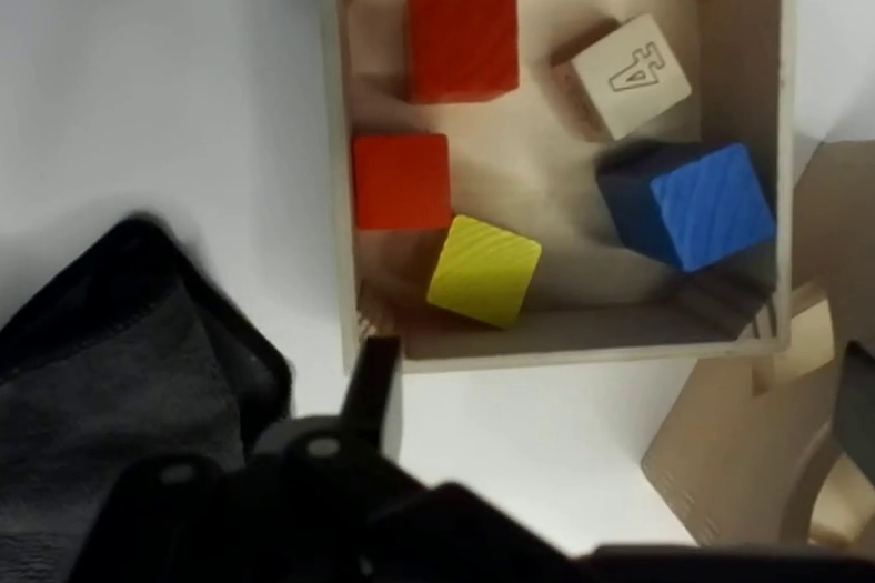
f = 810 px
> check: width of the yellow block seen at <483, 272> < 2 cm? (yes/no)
No
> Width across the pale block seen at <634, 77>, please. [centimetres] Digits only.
3.1
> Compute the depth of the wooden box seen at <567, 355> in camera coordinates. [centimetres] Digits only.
23.8
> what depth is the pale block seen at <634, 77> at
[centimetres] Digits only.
25.9
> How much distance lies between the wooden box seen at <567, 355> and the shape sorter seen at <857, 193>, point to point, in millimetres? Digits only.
111
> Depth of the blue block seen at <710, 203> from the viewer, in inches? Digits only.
9.5
